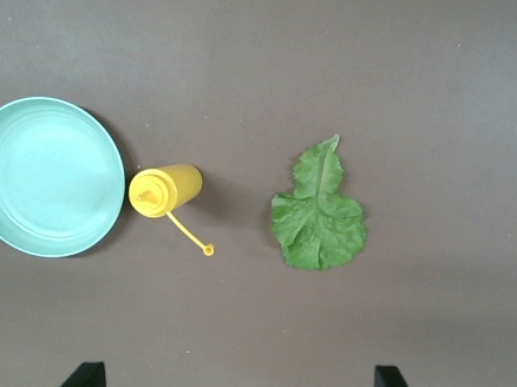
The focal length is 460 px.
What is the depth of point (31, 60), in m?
0.562
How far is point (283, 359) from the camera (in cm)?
61.5
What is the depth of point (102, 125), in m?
0.547
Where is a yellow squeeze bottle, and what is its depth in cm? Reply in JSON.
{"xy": [159, 190], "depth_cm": 43.0}
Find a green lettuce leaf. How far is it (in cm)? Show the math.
Pixel: (316, 222)
Edges: (299, 161), (332, 266)
Span in the image = sqrt((332 - 299)^2 + (266 - 161)^2) = 110 px
Physical span: about 14.0 cm
Depth = focal length * physical span / span in the image = 460 * 14.0 / 110 = 58.5 cm
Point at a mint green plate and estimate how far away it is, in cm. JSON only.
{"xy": [44, 163], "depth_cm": 57.5}
